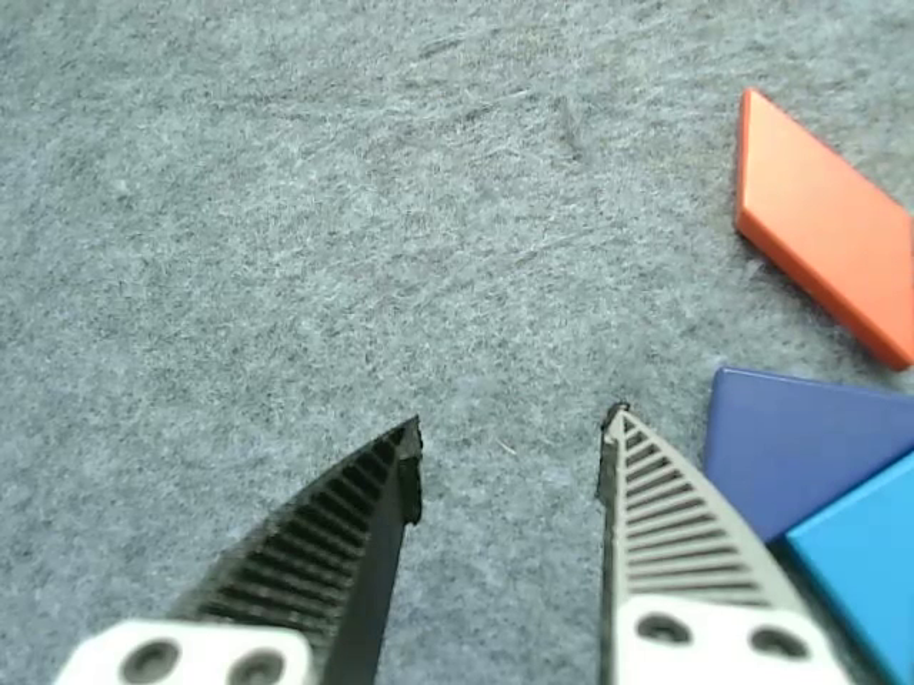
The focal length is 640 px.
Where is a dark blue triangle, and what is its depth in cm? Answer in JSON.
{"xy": [791, 443], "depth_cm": 13.4}
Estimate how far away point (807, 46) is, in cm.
16.8
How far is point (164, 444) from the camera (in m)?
0.17
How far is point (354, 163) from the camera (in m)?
0.19
